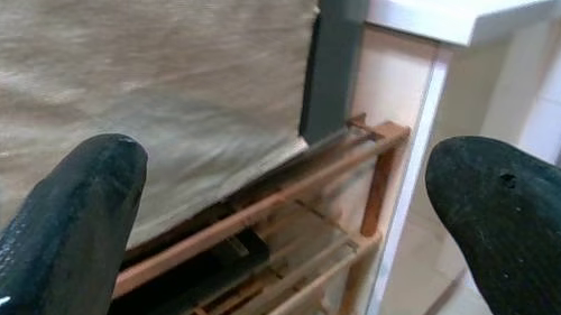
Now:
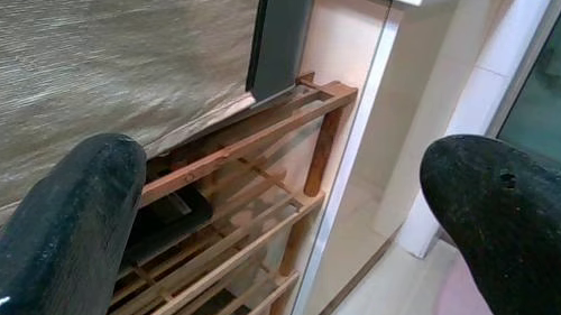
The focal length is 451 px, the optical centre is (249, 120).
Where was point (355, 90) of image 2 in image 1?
[406, 129]
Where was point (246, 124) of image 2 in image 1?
[301, 168]
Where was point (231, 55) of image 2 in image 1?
[284, 104]
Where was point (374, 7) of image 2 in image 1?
[422, 48]
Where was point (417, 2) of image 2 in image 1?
[465, 42]
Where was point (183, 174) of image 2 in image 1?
[241, 217]
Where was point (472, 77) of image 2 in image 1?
[534, 109]
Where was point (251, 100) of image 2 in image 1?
[304, 145]
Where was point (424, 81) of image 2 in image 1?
[481, 116]
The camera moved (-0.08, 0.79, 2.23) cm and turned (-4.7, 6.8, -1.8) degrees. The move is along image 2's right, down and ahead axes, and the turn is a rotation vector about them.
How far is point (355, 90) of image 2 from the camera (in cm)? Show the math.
Match in image 1: (406, 129)
Lens distortion: small
Without the rotation = (406, 129) rotated by (4.7, -6.8, 1.8) degrees = (348, 96)
Shift in x = 348 - 355 = -7 px, too small to triangulate
Depth by eye ≈ 59.7 cm
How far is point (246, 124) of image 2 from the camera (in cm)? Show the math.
Match in image 1: (301, 168)
Lens distortion: small
Without the rotation = (301, 168) rotated by (4.7, -6.8, 1.8) degrees = (246, 131)
Shift in y = 131 - 124 = 7 px, too small to triangulate
Depth by eye ≈ 48.2 cm
